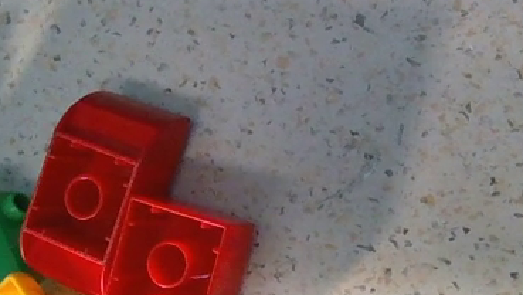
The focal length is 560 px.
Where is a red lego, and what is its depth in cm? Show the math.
Location: (115, 151)
Endpoints: (70, 287), (132, 101)
Span in the image = √((132 − 70)² + (287 − 101)²) = 196 px
Real span ≈ 5.9 cm
Distance from the camera = focal length × real span ÷ span in the image = 560 × 5.9 ÷ 196 = 16.9 cm
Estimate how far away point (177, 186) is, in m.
0.179
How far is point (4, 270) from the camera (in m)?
0.171
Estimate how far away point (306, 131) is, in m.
0.170
